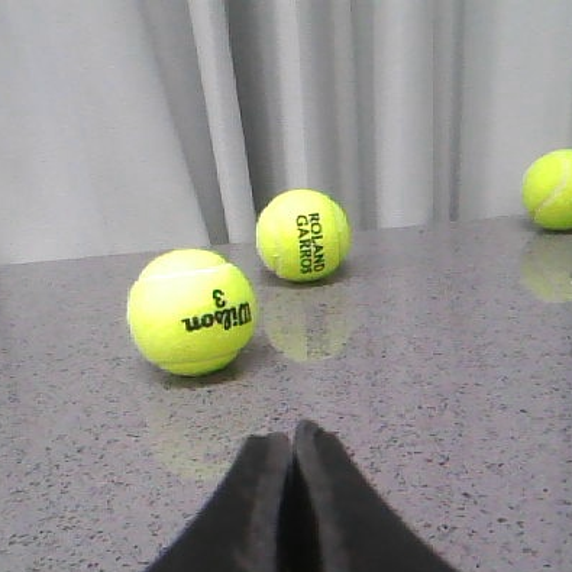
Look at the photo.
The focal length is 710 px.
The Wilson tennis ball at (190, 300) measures 6.6 centimeters across.
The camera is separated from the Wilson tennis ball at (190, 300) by 35.3 centimeters.
